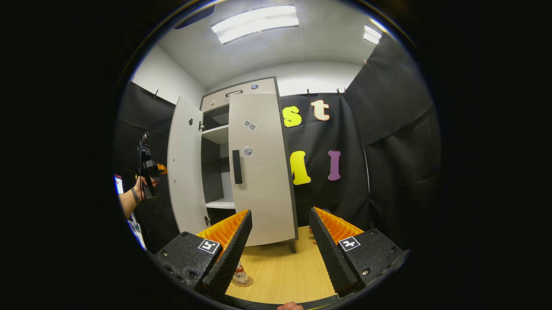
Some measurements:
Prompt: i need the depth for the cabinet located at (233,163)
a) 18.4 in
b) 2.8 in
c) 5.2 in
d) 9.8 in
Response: a

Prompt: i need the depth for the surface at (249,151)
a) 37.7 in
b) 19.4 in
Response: b

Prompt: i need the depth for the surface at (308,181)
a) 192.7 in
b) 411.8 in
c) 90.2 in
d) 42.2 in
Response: d

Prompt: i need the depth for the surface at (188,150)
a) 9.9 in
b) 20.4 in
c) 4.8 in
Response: b

